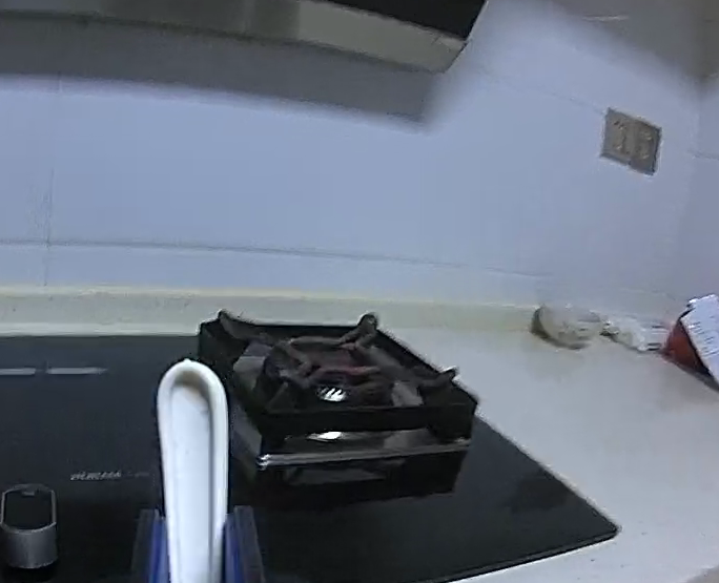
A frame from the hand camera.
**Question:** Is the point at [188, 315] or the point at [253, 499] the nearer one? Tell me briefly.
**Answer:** That's the point at [253, 499].

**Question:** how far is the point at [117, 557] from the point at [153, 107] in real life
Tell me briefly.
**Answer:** Around 56 centimeters, point to point.

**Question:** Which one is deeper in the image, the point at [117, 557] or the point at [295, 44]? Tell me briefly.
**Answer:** The point at [295, 44] is deeper.

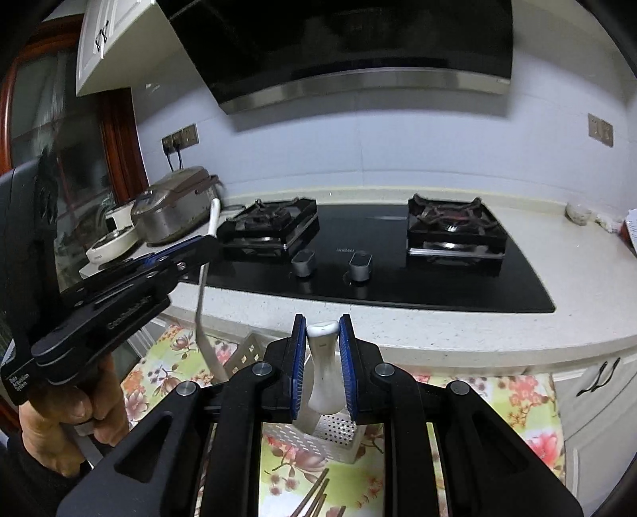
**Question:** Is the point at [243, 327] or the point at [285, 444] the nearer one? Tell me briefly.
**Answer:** That's the point at [285, 444].

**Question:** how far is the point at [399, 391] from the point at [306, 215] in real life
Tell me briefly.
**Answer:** Around 59 centimeters, point to point.

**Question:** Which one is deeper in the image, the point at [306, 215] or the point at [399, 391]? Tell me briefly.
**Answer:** The point at [306, 215] is deeper.

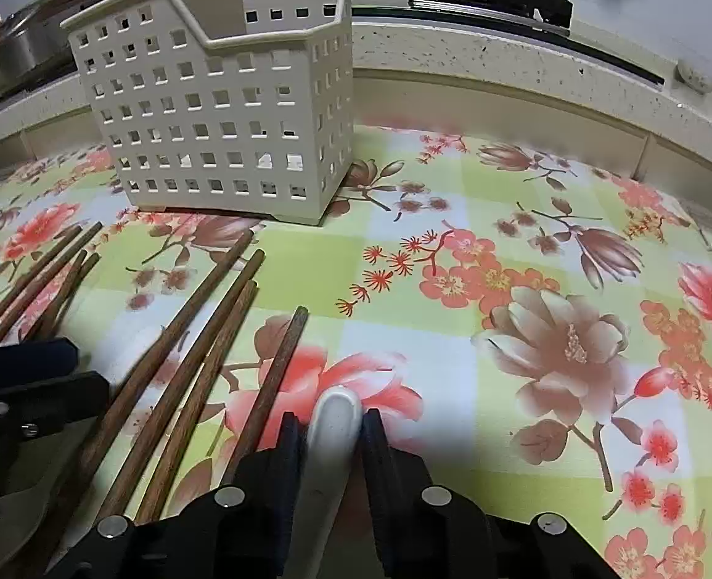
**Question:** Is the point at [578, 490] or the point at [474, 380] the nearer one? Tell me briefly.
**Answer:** That's the point at [578, 490].

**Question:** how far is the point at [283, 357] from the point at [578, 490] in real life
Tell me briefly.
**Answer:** Around 13 centimeters, point to point.

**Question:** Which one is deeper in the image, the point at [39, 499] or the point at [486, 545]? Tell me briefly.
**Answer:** The point at [39, 499] is deeper.

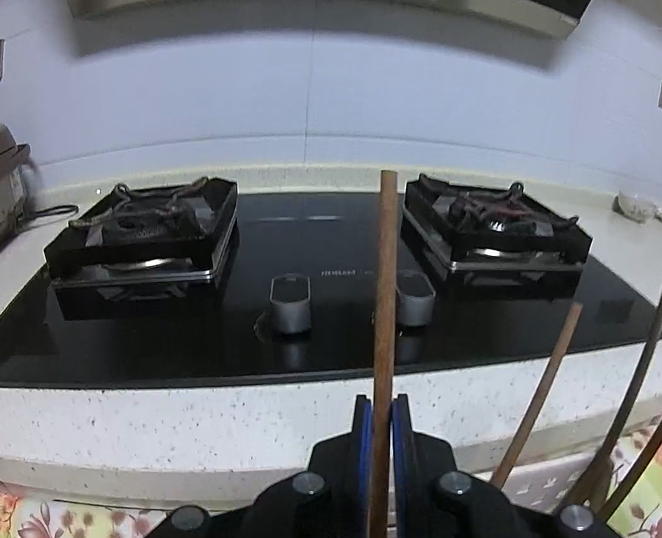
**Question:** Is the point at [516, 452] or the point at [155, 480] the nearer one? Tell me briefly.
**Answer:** That's the point at [516, 452].

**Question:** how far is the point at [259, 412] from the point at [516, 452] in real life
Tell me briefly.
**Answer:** Around 17 centimeters, point to point.

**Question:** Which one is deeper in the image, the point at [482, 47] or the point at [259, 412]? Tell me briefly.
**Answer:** The point at [482, 47] is deeper.

